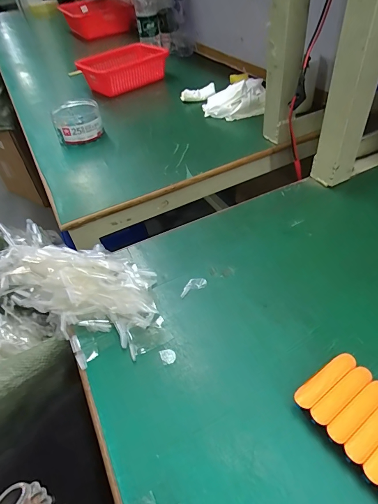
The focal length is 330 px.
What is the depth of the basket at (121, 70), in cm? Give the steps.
Edge pixels: (84, 78), (168, 52)
True size ≈ 24.1 cm
Size in pixels = √((168 - 84)² + (78 - 52)²) = 88 px
Depth = focal length × true size / size in pixels = 330 × 24.1 / 88 = 90.4 cm
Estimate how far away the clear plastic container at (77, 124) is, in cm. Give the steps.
Edge pixels: (52, 121), (102, 121)
True size ≈ 10.3 cm
Size in pixels = 102 - 52 = 50 px
Depth = focal length × true size / size in pixels = 330 × 10.3 / 50 = 68.0 cm
